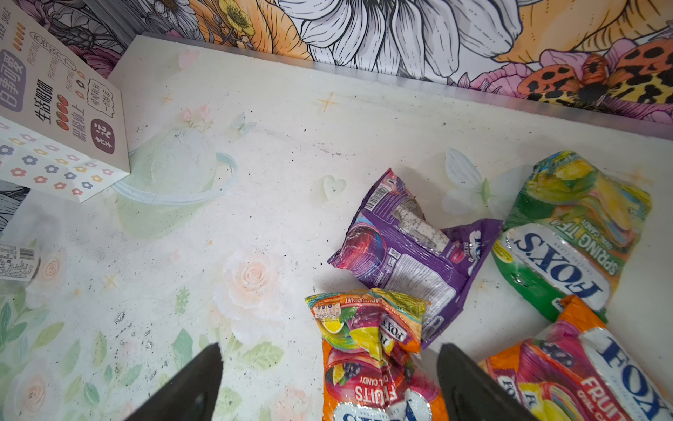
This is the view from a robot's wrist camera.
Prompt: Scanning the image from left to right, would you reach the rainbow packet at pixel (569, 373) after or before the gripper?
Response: After.

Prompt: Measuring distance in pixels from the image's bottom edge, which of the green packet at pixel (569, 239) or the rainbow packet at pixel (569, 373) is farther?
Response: The green packet.

